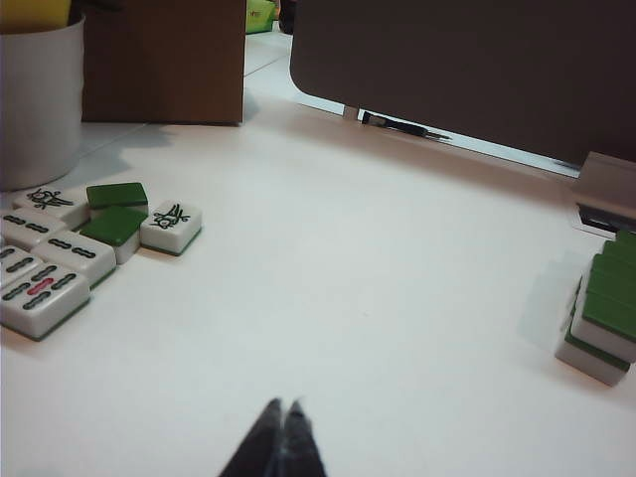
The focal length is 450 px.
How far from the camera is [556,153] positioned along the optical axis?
61.0 cm

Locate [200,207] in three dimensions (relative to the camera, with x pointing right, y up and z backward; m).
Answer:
(-0.119, 0.031, -0.426)

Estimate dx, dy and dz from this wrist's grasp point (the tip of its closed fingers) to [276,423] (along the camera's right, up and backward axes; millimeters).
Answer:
(-19, -66, -160)

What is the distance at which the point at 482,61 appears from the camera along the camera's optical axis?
0.575 metres

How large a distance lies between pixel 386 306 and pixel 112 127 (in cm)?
39.3

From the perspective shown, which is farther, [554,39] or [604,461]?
[554,39]

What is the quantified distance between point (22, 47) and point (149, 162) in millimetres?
167

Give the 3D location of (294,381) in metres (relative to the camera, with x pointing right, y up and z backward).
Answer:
(-0.020, -0.088, -0.282)

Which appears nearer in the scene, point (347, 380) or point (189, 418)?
point (189, 418)

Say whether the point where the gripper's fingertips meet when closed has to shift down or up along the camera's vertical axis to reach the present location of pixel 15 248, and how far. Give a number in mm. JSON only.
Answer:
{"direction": "up", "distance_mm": 32}

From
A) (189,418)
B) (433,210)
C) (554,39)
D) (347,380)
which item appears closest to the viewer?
(189,418)

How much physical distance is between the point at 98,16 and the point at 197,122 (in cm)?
15.4

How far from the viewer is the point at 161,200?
0.423 m

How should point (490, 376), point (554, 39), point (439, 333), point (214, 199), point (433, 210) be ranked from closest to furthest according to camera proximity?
1. point (490, 376)
2. point (439, 333)
3. point (214, 199)
4. point (433, 210)
5. point (554, 39)

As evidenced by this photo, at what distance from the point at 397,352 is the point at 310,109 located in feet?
1.551

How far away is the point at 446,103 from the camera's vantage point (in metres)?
0.619

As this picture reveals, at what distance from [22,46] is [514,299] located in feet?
1.408

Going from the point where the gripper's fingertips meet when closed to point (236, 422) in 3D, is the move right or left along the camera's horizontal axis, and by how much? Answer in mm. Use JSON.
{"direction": "left", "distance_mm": 41}

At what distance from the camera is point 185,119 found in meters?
0.564

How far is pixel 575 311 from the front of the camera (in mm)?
341

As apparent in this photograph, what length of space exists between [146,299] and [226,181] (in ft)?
0.615

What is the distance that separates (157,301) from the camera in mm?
317

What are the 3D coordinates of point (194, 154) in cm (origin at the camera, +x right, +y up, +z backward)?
(-14.9, 9.6, -51.1)

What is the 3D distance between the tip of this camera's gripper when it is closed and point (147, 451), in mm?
174

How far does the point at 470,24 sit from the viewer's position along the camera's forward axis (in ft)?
1.827

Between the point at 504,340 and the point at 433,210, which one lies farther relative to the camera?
the point at 433,210

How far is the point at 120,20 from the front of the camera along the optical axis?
474mm
